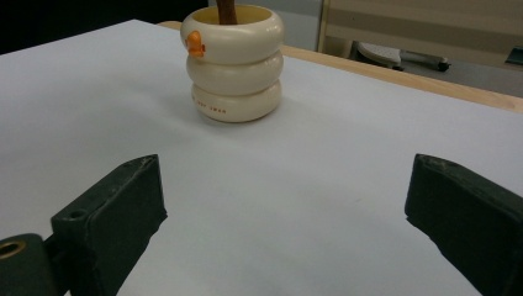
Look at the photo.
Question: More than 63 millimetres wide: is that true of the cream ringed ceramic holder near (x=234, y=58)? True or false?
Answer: True.

